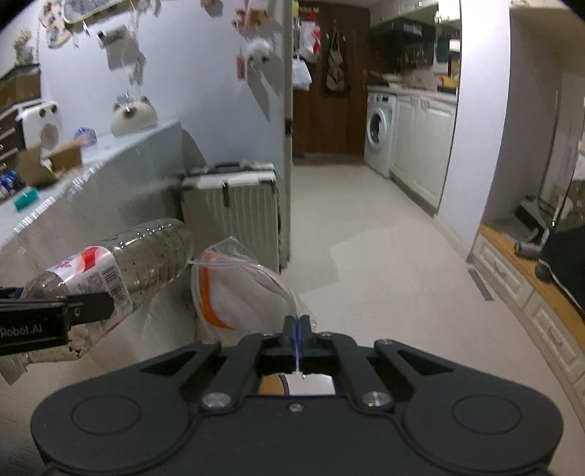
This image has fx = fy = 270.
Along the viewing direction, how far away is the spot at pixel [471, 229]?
1339 millimeters

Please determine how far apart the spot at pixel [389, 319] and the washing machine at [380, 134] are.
2005 millimeters

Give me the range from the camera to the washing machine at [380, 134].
2394 millimeters

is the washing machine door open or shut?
it looks shut

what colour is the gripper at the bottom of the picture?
the gripper is black.

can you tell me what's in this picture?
a black robot gripper is in front of a clear plastic bottle with a label, with a hallway, white cabinets and a washing machine in the background.

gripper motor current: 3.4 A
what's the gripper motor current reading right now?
3.4 A

